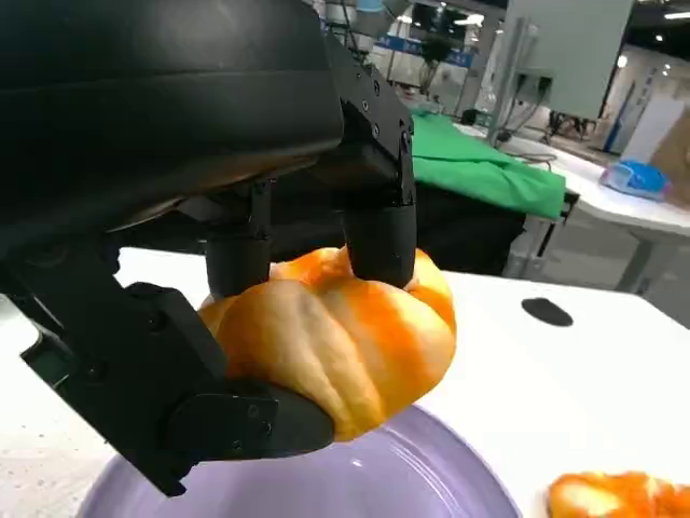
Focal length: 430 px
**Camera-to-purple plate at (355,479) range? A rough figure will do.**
0.24 m

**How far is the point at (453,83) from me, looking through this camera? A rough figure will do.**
3.84 m

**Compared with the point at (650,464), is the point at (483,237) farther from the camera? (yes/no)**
yes

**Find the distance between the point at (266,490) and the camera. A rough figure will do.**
0.22 m

